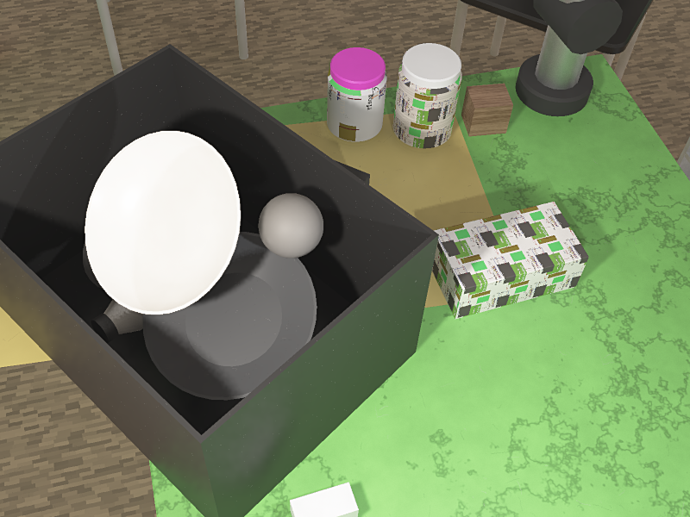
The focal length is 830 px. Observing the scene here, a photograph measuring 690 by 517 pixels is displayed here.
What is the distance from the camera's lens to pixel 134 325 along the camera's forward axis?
888 millimetres

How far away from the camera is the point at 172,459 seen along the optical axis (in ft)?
2.590

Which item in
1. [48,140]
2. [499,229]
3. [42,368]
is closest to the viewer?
[48,140]

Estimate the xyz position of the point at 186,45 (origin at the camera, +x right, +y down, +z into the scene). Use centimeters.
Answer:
(-49.3, -66.5, 259.2)

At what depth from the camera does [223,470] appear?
73.3cm

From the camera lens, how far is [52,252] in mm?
1004

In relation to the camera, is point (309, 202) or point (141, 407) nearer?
point (141, 407)

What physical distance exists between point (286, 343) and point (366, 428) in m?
0.143

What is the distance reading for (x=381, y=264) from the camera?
90.1 centimetres

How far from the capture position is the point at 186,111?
1.017 m

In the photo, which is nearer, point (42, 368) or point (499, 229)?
point (499, 229)

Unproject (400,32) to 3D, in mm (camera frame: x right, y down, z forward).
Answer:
(178, -726, 2666)

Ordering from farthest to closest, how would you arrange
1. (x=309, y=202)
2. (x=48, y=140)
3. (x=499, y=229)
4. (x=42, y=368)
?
(x=42, y=368) > (x=499, y=229) > (x=48, y=140) > (x=309, y=202)

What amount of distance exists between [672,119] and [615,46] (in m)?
0.630

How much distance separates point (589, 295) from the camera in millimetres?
1032

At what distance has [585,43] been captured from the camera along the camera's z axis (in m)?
1.127

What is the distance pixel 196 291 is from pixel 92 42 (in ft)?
6.614

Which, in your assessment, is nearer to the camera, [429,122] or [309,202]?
[309,202]

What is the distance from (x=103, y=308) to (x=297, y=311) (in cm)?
27.2

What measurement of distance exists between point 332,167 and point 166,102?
0.268 meters

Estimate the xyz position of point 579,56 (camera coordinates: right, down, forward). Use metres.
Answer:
(0.328, -0.283, 1.165)

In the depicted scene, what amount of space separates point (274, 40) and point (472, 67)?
2.047ft

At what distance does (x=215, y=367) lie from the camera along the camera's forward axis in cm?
85.7
